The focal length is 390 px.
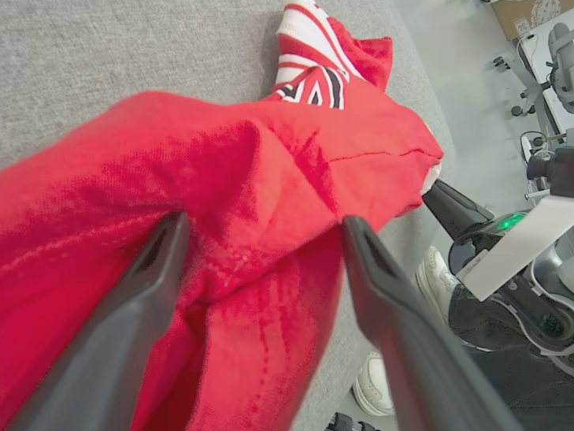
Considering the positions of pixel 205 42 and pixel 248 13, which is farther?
pixel 248 13

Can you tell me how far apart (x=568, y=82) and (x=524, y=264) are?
296.6 centimetres

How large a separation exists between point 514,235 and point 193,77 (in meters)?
0.222

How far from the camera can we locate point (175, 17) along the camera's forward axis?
0.562ft

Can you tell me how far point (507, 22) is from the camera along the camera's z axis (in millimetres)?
3440

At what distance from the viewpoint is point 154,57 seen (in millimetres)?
156

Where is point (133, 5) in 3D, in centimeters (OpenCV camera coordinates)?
(-6.5, -8.9, 15.4)

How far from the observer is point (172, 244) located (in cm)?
8.8

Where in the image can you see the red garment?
(221, 172)

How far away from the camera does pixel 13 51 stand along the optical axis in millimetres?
112

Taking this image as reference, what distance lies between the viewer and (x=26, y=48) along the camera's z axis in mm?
116

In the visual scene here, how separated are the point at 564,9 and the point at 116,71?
4233 millimetres

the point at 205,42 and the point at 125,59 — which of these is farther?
the point at 205,42

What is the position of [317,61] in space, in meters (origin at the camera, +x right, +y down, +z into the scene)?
(0.015, -0.075, 0.187)

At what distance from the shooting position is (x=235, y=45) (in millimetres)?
200

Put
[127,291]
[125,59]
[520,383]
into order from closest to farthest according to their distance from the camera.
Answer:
[127,291] < [125,59] < [520,383]

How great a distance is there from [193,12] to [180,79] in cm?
4.4

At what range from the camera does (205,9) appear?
0.189 metres
